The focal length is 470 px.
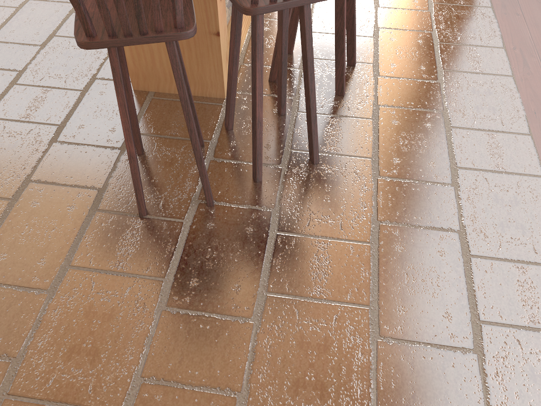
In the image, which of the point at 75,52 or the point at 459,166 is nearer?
the point at 459,166

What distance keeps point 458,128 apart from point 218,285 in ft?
5.01

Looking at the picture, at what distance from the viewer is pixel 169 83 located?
2604 millimetres

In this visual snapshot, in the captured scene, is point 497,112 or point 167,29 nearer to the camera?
point 167,29

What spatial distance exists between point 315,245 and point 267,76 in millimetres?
1219

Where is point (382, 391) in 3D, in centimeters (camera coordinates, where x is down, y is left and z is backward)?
(65, -38, -161)

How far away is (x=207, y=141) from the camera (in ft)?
7.87

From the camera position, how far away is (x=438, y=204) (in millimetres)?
2141

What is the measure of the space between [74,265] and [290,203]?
960mm

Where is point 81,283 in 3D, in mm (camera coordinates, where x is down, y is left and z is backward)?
(322, 755, -1873)

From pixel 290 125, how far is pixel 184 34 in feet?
3.53

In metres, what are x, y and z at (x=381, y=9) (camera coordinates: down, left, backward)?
(-1.34, -0.77, -3.26)

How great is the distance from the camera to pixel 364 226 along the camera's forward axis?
2061 mm

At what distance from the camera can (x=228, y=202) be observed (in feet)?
7.03

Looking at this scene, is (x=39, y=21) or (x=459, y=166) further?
(x=39, y=21)

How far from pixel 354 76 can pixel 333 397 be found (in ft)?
6.08

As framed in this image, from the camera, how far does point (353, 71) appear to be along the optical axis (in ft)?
9.17

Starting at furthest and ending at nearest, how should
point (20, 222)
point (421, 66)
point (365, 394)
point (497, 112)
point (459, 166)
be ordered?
point (421, 66) → point (497, 112) → point (459, 166) → point (20, 222) → point (365, 394)

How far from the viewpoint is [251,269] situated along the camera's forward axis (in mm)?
1918

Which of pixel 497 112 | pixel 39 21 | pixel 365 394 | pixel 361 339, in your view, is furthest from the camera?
pixel 39 21

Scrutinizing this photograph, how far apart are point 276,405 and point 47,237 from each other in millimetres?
1196

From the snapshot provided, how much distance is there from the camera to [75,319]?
1.78m

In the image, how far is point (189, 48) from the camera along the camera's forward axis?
2410mm
